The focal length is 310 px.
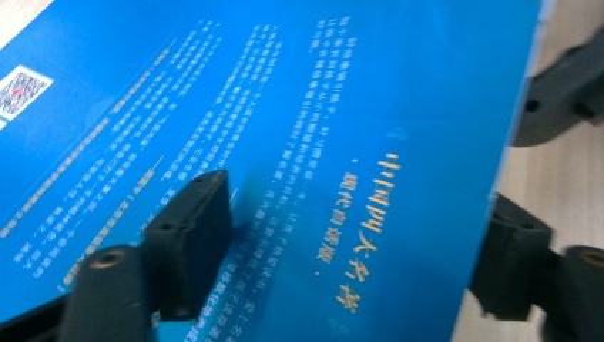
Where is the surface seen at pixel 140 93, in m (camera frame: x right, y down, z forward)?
(-0.081, -0.039, 0.154)

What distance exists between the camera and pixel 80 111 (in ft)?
0.518

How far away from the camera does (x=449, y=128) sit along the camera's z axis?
0.271 ft

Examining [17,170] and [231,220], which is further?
[17,170]

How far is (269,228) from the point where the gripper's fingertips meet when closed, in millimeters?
32

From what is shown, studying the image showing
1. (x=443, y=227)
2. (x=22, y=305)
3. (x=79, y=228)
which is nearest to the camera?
(x=443, y=227)

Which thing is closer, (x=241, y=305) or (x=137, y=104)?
(x=241, y=305)

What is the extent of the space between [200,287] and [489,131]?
0.079 m

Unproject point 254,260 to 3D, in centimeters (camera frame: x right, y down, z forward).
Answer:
(-1.4, 2.5, 8.7)

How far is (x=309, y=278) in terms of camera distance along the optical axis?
0.081 metres

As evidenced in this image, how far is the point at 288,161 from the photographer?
0.097 meters

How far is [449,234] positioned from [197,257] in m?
0.059

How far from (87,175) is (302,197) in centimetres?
10.9

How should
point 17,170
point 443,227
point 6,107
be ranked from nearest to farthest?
point 443,227
point 17,170
point 6,107

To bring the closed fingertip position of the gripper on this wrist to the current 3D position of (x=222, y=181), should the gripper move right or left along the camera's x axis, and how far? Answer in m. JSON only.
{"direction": "left", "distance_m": 0.031}

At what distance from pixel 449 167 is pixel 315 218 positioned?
0.038 m

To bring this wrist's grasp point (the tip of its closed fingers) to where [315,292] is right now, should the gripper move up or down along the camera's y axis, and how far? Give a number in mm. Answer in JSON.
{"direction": "down", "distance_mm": 24}

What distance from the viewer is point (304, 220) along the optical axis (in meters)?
0.087

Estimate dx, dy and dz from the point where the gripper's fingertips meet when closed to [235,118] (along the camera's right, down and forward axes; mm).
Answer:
(-34, -27, 1)

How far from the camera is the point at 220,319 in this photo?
3.28 inches

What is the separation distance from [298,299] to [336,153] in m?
0.042

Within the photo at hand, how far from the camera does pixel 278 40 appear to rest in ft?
0.410

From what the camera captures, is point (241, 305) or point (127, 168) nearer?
point (241, 305)

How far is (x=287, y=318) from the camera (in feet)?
0.259

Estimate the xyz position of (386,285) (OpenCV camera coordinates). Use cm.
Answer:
(2.0, 2.8, 7.4)

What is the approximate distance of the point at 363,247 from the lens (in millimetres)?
79
